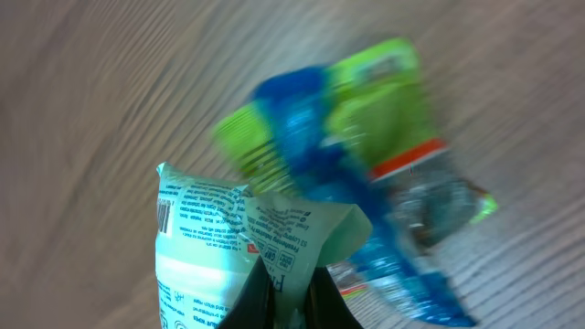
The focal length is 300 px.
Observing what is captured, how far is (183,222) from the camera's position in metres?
0.12

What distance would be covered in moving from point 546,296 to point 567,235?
0.05 m

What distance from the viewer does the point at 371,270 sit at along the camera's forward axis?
17.0 centimetres

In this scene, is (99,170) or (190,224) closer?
(190,224)

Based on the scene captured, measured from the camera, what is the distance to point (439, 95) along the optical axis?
21.4 cm

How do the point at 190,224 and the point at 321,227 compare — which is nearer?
the point at 321,227

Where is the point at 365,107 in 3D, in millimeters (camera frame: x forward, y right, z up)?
(176, 45, 33)

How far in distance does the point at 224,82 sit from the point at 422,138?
0.15 metres

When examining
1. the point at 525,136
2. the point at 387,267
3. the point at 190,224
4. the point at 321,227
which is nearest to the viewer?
the point at 321,227

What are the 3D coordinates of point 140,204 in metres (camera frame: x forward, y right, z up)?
(0.274, -0.139, -0.038)

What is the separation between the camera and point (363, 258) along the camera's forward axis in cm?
16.8

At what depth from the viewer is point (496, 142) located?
214 mm

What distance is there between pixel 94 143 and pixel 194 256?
0.702 ft

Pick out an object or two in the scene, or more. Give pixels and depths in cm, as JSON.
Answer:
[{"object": "packet", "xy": [206, 247], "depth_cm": 11.6}]

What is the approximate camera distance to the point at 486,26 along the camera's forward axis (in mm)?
201

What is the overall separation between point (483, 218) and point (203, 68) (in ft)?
0.82

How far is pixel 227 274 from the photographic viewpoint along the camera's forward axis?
111mm

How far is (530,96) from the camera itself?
205mm
